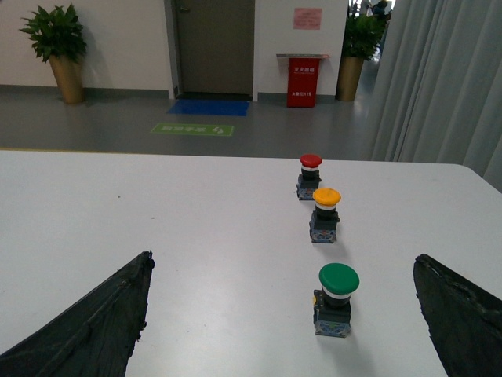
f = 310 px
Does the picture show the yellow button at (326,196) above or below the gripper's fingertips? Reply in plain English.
In the picture, the yellow button at (326,196) is above the gripper's fingertips.
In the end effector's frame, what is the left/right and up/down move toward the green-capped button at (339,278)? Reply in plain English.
Correction is 73 millimeters right and 146 millimeters down.
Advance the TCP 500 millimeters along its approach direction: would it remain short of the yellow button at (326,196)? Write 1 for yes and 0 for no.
0
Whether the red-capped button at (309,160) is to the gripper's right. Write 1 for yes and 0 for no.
1
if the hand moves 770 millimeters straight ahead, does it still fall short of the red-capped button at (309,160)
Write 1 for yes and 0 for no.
0
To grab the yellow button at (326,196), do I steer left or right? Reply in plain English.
Confirmed: right.
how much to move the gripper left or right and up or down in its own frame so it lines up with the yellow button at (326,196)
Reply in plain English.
It's 92 millimeters right and 146 millimeters down in the gripper's frame.
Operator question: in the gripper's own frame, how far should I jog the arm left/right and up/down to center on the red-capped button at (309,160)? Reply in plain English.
Go 87 millimeters right and 146 millimeters down.
